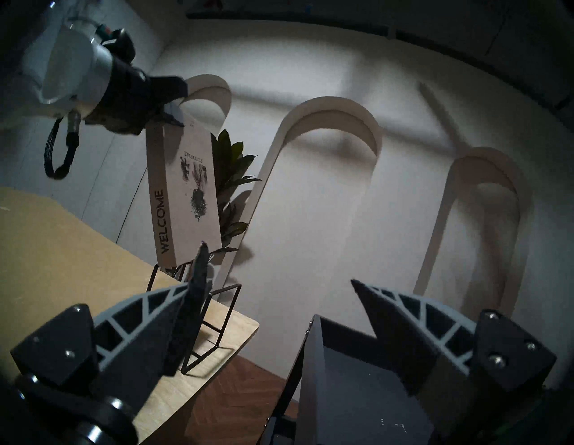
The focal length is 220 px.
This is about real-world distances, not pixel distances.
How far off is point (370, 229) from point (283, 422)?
4.117 ft

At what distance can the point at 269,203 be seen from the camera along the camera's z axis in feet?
5.975

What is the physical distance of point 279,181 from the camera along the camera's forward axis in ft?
6.029

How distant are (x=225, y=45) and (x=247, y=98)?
81.5 centimetres

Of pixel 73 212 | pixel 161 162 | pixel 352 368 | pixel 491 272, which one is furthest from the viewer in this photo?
pixel 73 212

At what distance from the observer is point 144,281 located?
57.0cm

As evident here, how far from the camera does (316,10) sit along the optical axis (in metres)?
1.764

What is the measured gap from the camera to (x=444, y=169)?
1416mm

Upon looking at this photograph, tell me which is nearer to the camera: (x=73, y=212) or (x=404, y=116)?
(x=404, y=116)

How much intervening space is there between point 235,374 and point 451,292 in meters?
1.664

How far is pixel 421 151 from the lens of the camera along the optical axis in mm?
1468

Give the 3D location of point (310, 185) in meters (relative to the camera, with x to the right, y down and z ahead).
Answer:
(0.217, -0.291, 1.776)

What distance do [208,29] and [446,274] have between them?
10.920ft

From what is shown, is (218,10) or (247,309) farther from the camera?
(218,10)

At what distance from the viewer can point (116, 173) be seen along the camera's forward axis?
1966mm

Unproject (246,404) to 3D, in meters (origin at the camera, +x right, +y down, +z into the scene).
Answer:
(-0.224, 1.111, 1.175)

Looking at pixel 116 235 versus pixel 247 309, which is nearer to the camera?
pixel 247 309

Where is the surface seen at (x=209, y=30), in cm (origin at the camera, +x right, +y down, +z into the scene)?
(-82.8, -214.3, 209.3)

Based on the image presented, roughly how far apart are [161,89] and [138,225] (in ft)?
7.341

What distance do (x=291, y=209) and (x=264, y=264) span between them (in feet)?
1.610

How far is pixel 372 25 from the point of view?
1.709 metres

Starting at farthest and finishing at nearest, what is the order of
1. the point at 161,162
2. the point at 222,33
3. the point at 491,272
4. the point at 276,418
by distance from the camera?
the point at 222,33 → the point at 491,272 → the point at 276,418 → the point at 161,162

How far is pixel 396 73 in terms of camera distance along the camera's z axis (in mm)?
1603
